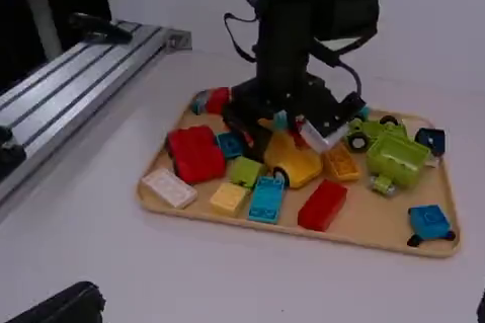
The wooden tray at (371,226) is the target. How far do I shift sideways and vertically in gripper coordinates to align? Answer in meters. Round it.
The gripper should go 0.09 m to the right and 0.20 m down.

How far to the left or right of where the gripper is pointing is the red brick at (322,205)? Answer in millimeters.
I'd say 33 mm to the right.

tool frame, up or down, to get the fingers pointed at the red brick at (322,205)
In the gripper's frame, pointing straight at the red brick at (322,205) requires the gripper to move down.

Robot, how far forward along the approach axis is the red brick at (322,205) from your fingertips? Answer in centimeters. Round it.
Around 31 cm forward.

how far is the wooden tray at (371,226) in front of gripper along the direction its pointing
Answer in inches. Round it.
The wooden tray at (371,226): 12 in.

